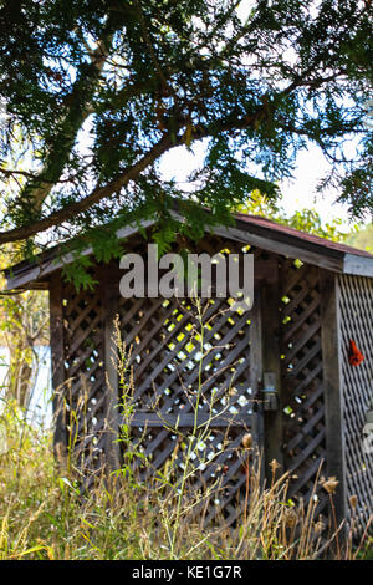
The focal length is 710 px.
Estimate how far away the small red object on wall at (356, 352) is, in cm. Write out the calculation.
Edge pixels: (353, 339), (354, 366)
Physical size ~ 21.0 cm
Apparent size = sqrt((354 - 353)**2 + (366 - 339)**2) = 27 px
Distance from the camera = focal length * physical size / apparent size = 710 * 21.0 / 27 = 552.2 cm
